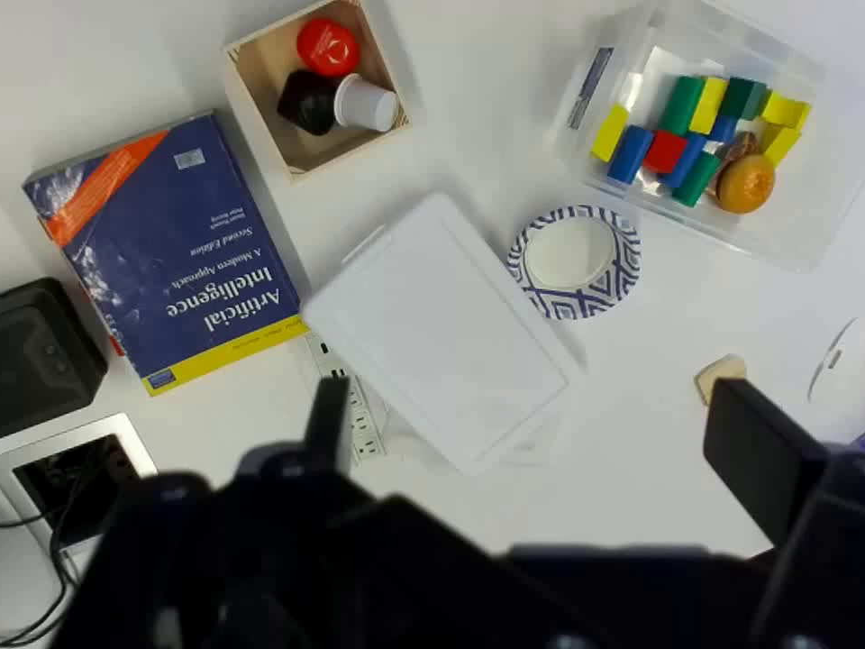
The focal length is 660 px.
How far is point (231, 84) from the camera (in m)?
0.626
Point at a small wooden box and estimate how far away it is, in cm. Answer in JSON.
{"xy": [264, 59], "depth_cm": 62.9}
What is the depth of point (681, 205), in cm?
80.8
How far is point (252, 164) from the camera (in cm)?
67.6
